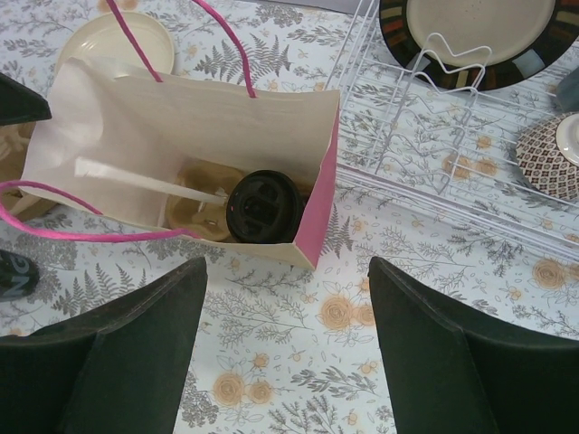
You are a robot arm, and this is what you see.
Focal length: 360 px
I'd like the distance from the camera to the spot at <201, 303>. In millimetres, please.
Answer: 142mm.
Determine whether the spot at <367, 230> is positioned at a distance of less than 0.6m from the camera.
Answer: Yep.
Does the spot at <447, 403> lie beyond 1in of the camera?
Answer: Yep.
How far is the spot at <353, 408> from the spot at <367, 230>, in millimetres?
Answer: 229mm.
